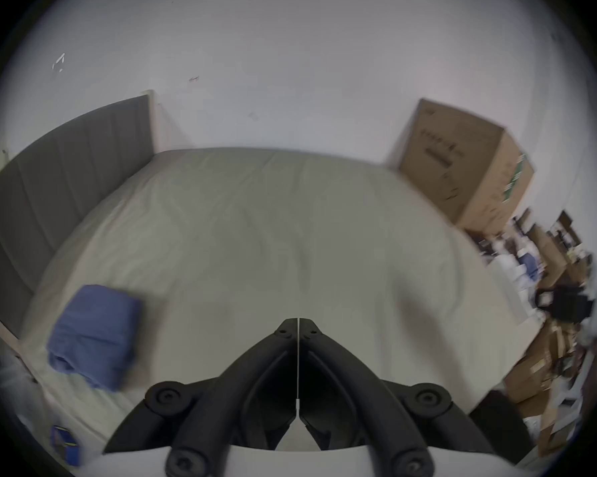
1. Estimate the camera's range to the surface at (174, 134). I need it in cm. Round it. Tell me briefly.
The camera sees the surface at (174, 134) at a depth of 82 cm.
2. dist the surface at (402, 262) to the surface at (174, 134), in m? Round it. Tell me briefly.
The 3D distance between the surface at (402, 262) and the surface at (174, 134) comes to 1.23 m.
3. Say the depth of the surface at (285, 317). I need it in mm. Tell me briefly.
The surface at (285, 317) has a depth from the camera of 302 mm.
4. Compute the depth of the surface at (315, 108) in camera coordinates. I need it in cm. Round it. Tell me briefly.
Measured from the camera, the surface at (315, 108) is 83 cm away.
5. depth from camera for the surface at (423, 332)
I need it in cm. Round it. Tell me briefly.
Measured from the camera, the surface at (423, 332) is 30 cm away.
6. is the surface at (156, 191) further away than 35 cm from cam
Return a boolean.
True
